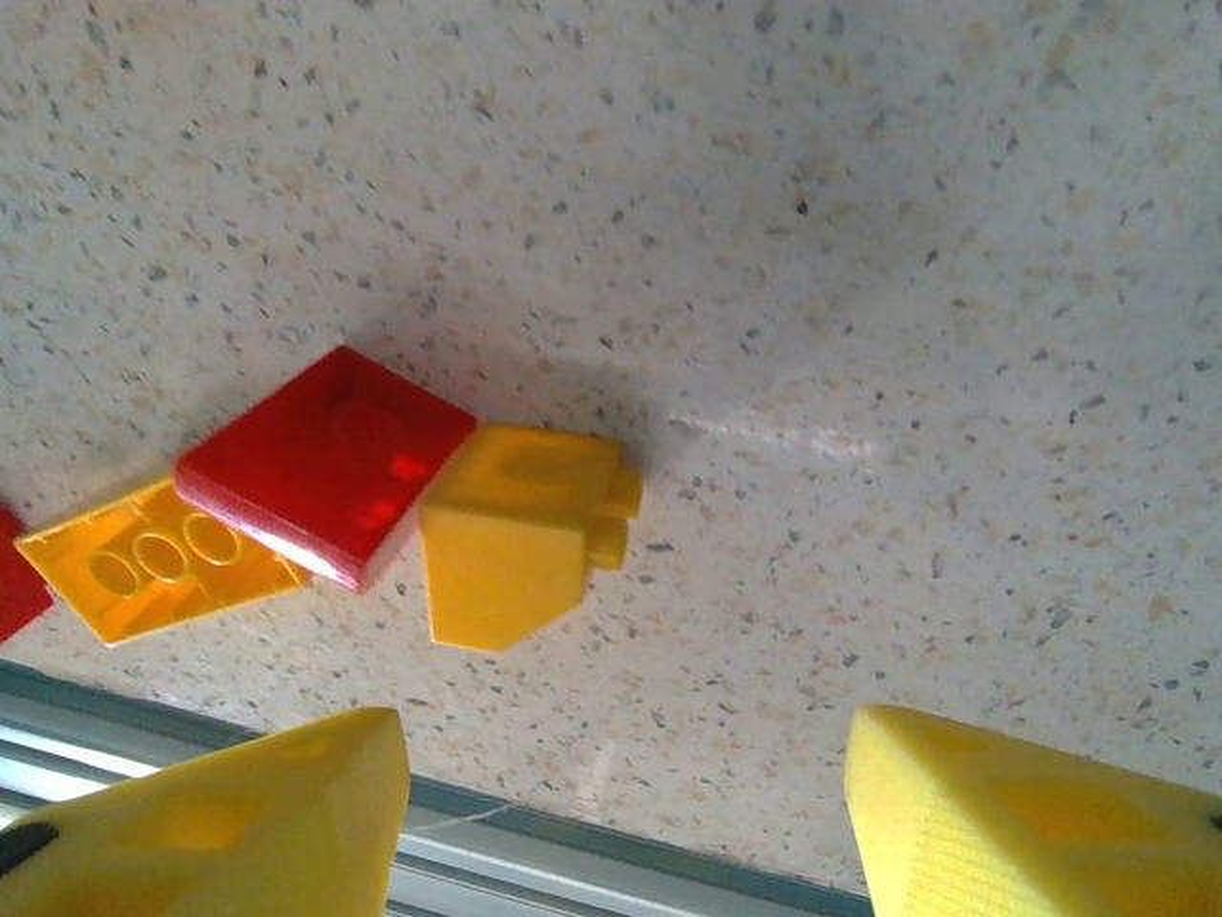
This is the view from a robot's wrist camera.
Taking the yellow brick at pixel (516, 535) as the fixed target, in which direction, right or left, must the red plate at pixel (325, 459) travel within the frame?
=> Right
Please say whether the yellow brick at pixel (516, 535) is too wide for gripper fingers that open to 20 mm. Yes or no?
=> Yes
